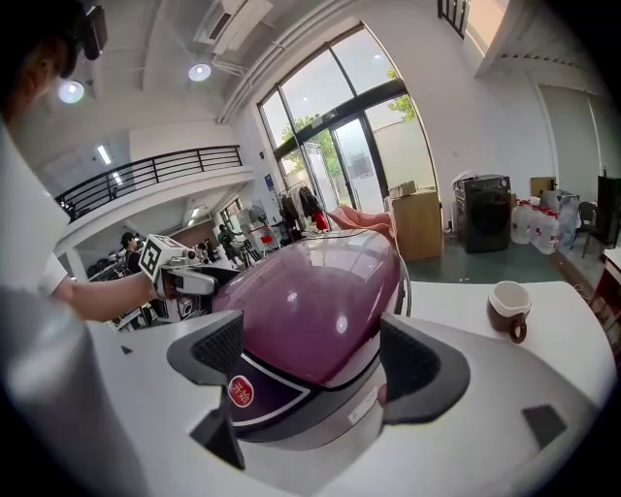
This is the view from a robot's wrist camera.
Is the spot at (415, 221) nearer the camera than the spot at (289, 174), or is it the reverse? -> The spot at (415, 221) is closest.
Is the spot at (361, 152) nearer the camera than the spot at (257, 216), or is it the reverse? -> The spot at (361, 152) is closest.
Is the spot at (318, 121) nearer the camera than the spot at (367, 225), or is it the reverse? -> The spot at (367, 225) is closest.
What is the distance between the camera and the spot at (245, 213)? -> It's 4.60 metres away.
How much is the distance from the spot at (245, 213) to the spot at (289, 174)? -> approx 2.01 metres
